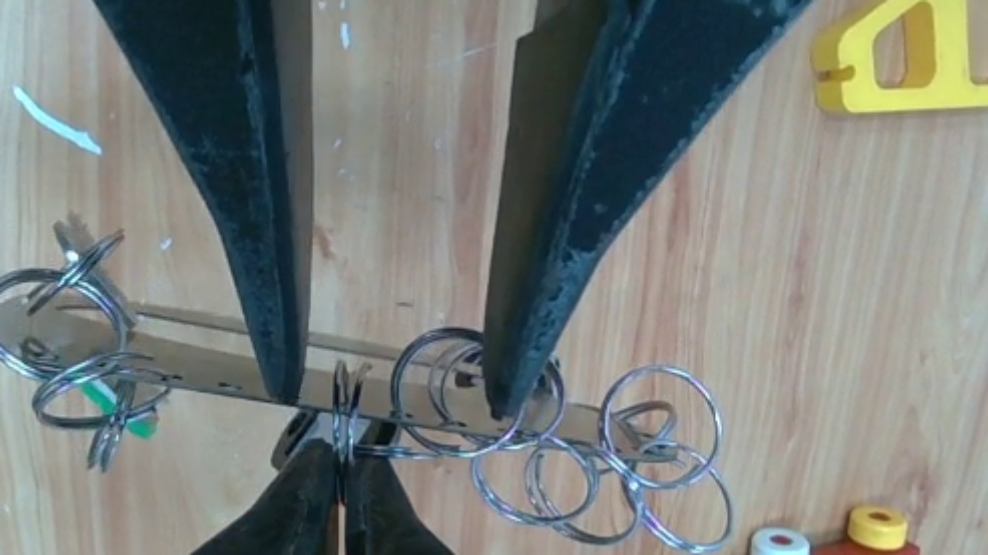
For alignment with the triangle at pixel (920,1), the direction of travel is right.
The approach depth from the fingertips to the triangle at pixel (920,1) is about 27.6 cm.
